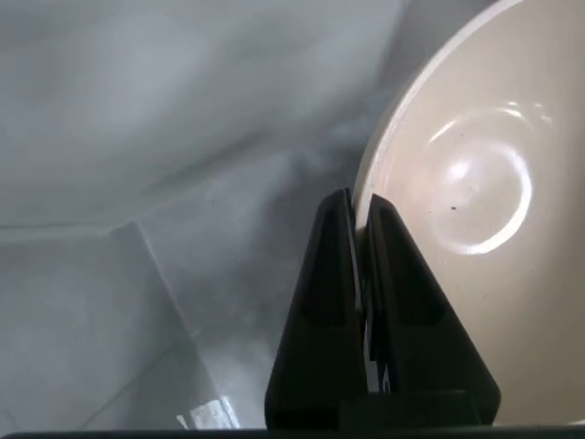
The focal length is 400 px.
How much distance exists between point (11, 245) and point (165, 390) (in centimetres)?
30.1

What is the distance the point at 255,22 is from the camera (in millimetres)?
247

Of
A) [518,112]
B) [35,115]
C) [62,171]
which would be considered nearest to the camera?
[518,112]

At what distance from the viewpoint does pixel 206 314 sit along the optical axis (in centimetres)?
76.6

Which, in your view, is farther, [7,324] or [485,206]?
[7,324]

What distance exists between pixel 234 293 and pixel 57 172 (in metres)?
0.465

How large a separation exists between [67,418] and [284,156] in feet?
1.666

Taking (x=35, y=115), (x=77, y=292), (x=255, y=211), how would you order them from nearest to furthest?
(x=35, y=115)
(x=77, y=292)
(x=255, y=211)

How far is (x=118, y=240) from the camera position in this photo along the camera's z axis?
2.213 ft

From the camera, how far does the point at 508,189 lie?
16.8cm

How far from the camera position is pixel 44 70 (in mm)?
208

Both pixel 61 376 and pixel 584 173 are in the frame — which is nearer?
pixel 584 173

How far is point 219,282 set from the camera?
76.3cm

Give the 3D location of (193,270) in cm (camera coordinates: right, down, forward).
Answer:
(-18.4, 9.5, 76.4)

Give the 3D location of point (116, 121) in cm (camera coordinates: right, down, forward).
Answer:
(-12.5, -7.0, 29.7)

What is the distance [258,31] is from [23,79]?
132 millimetres

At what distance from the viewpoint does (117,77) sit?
24.0cm

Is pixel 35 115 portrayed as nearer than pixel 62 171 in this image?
Yes

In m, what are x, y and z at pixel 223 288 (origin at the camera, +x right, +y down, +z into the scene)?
(-0.127, 0.130, 0.763)

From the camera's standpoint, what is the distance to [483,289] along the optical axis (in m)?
0.169

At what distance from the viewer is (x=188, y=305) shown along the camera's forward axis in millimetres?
766

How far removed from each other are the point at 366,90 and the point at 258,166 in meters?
0.295

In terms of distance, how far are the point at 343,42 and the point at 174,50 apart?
154 millimetres
